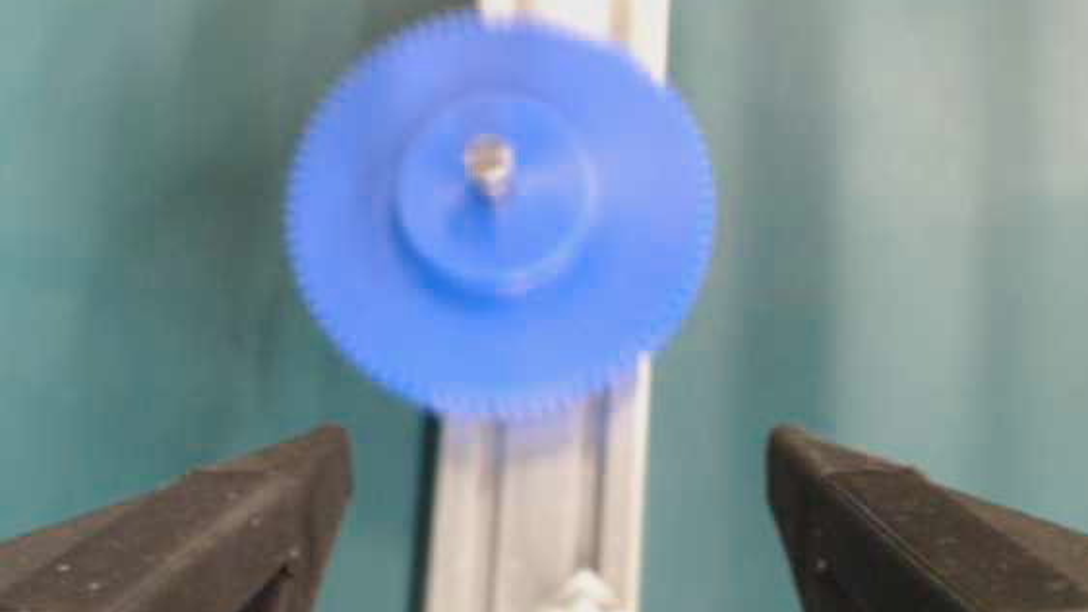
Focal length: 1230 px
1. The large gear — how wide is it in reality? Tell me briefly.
Best guess: 12.1 centimeters.
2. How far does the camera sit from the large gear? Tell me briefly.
The camera is 33.5 centimeters from the large gear.
